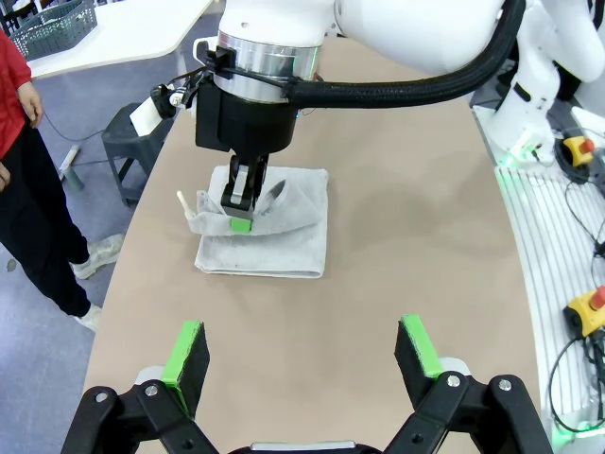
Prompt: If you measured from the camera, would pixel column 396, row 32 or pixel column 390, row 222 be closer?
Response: Pixel column 396, row 32

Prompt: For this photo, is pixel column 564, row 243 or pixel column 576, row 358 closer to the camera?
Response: Pixel column 576, row 358

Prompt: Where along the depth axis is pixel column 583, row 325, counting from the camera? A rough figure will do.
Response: 48 cm

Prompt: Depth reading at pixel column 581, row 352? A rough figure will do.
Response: 50 cm

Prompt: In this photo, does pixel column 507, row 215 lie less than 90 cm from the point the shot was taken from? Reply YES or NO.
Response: YES

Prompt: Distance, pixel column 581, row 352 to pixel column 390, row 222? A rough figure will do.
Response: 51 cm

